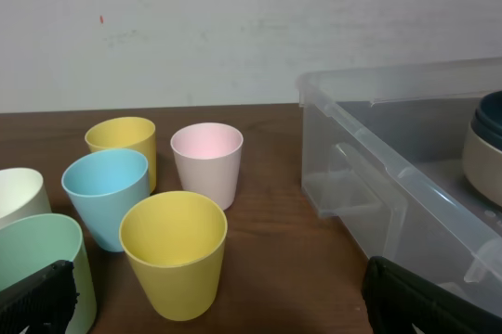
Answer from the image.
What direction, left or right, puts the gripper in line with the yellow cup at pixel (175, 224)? The yellow cup at pixel (175, 224)? left.
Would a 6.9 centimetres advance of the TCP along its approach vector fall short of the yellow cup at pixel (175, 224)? Yes
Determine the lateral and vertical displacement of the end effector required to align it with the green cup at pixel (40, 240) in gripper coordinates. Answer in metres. The sideways and vertical offset from the gripper's axis to the green cup at pixel (40, 240) is 0.13 metres left and 0.08 metres down.
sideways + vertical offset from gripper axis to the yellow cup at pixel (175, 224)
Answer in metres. The alignment correction needed for the yellow cup at pixel (175, 224) in the gripper's own frame is 0.03 metres left and 0.08 metres down.
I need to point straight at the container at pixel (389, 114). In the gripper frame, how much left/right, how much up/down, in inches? The alignment correction needed for the container at pixel (389, 114) in the gripper frame is 8 inches right and 1 inch down.
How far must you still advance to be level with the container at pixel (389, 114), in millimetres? Looks like 273 millimetres.
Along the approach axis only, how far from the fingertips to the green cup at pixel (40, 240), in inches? Roughly 4 inches.
